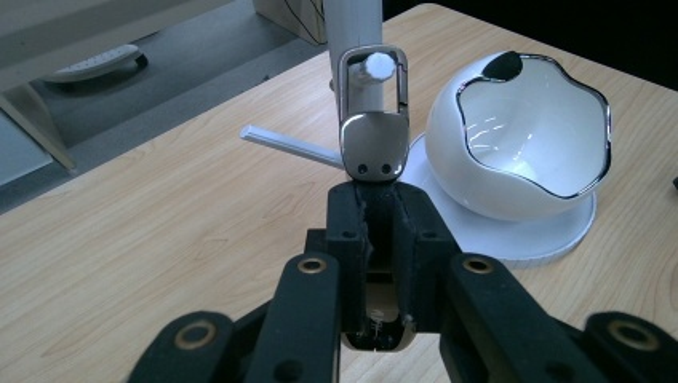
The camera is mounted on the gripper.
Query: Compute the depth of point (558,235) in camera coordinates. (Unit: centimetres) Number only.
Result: 27.5
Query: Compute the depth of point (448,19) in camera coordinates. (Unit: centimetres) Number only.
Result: 53.2
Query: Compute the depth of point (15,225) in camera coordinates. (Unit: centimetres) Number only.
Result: 34.2
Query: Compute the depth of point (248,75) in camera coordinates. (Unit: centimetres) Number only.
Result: 156.7
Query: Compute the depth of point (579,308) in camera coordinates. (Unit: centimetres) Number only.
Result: 25.3
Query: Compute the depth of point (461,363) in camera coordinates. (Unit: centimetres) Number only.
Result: 6.9
